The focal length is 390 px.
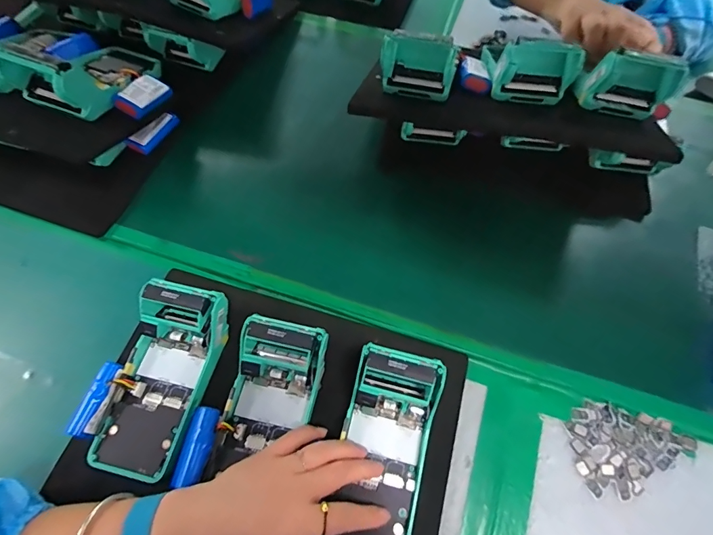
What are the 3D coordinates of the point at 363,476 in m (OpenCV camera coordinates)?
(0.006, 0.176, 0.331)

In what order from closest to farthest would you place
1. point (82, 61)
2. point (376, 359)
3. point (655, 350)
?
point (376, 359) < point (655, 350) < point (82, 61)

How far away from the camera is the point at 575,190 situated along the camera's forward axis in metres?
0.511

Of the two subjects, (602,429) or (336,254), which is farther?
(336,254)

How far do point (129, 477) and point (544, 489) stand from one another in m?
0.375

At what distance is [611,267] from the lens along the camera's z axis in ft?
1.556

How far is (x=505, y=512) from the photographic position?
360 mm

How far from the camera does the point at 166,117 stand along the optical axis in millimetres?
517

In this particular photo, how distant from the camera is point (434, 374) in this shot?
338 mm

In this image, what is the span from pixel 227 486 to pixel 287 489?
0.153 ft

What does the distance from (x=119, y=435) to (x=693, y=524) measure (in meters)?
0.535

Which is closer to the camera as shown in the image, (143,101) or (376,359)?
(376,359)

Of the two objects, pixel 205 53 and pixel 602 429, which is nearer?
pixel 602 429

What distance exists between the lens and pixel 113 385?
14.38 inches

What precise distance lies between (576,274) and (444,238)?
0.541 feet

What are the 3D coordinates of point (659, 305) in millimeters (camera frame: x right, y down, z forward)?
(344, 43, 447)

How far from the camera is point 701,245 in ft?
1.586

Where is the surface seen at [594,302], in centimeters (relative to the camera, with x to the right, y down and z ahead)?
(28.0, 4.1, 46.1)

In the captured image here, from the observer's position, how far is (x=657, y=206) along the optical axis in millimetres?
511

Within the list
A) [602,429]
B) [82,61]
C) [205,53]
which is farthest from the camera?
[205,53]

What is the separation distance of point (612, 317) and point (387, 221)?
0.289m

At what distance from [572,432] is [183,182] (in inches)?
21.21

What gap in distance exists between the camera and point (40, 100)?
0.440 m
